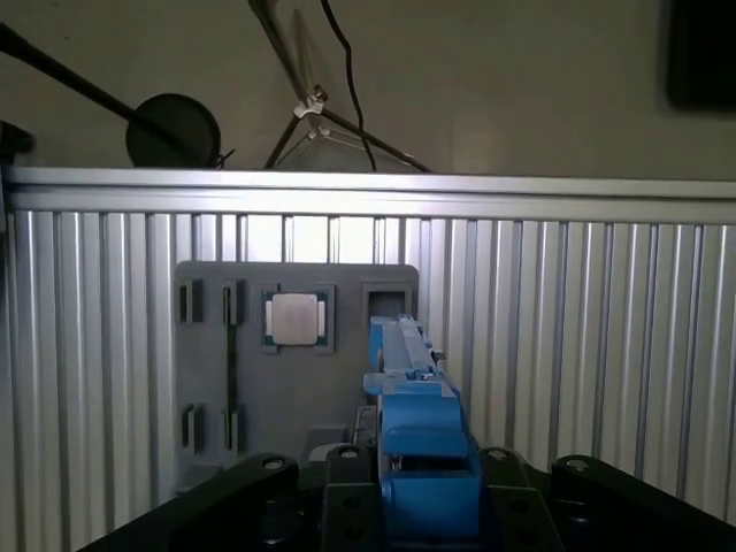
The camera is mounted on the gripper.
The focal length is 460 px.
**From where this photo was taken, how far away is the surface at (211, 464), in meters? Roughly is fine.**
Approximately 0.38 meters.

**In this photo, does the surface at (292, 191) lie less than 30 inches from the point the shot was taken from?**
yes

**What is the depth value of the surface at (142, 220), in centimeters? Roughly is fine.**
The depth is 39 centimeters.

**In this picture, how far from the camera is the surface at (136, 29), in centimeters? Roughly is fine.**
116 centimeters, roughly.

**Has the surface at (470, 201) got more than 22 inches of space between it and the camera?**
no

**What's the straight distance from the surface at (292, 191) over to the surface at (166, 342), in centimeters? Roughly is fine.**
About 17 centimeters.

